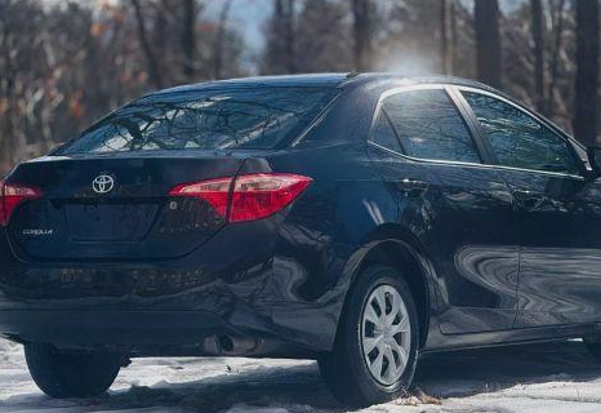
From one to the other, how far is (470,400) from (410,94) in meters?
1.56

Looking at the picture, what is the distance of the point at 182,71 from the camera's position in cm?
5058

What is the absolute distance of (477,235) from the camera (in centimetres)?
821

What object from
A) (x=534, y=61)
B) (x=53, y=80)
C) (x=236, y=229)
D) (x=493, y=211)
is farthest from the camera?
(x=53, y=80)

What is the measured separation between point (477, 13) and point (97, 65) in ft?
156

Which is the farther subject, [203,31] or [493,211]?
[203,31]

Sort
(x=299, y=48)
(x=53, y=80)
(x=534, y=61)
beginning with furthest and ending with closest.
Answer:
1. (x=299, y=48)
2. (x=53, y=80)
3. (x=534, y=61)

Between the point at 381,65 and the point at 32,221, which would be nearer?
the point at 32,221

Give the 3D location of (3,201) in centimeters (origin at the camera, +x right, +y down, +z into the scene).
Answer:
(-137, -2, 772)

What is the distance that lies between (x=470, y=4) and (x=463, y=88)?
89.7ft

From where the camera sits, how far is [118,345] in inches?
286

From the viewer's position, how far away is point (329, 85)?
8.03 meters

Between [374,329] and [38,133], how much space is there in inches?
2664

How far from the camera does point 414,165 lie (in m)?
7.93

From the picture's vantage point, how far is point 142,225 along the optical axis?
7.20 meters

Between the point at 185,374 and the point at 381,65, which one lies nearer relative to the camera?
the point at 185,374

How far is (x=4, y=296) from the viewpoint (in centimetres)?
758

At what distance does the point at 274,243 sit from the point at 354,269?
1.60ft

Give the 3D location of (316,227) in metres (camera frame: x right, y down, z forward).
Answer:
(0.07, 0.09, 7.21)

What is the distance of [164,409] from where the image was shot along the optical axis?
7.73 metres

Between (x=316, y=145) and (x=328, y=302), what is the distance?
2.42 feet

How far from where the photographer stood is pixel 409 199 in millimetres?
7752

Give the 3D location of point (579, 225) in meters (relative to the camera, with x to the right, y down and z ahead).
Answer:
(1.51, 0.10, 8.94)
